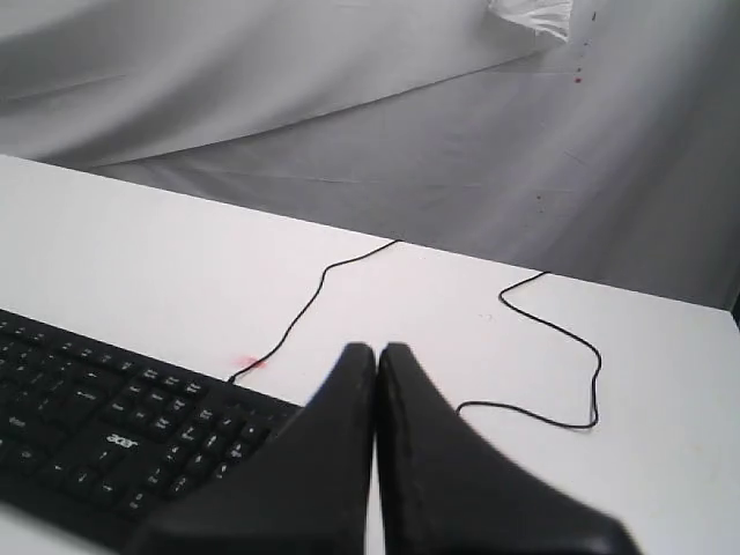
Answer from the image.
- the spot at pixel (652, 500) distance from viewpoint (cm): 42.6
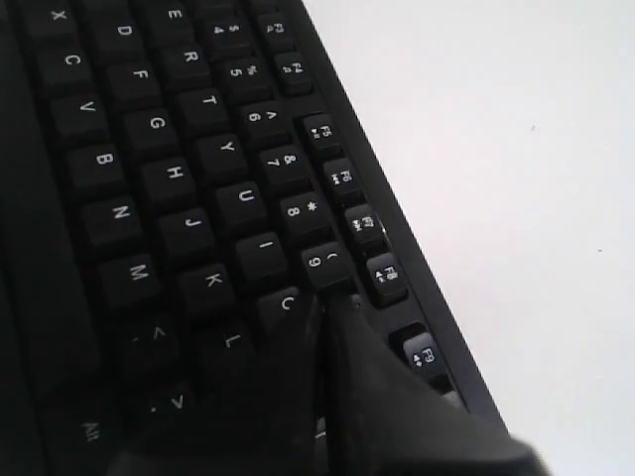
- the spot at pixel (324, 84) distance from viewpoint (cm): 19.2
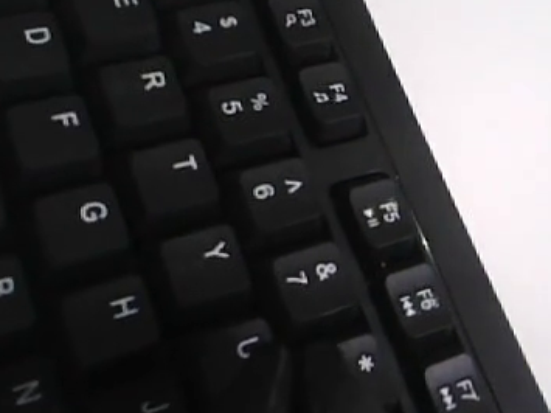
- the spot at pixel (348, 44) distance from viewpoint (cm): 17.2
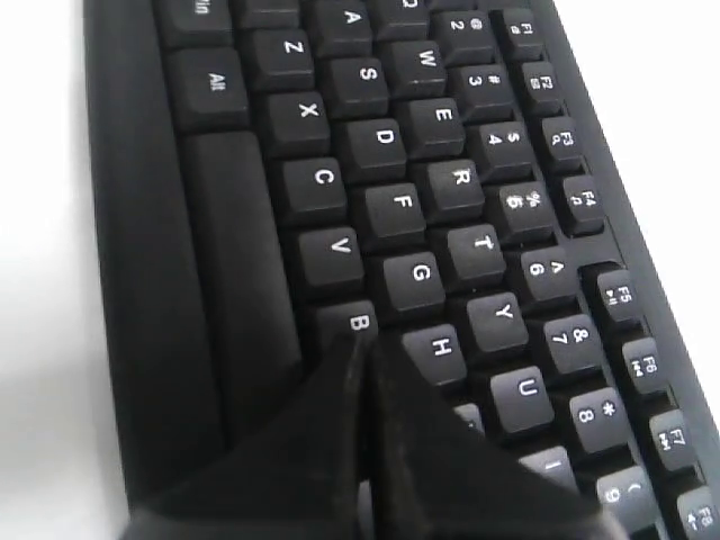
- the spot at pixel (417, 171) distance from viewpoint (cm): 14.9
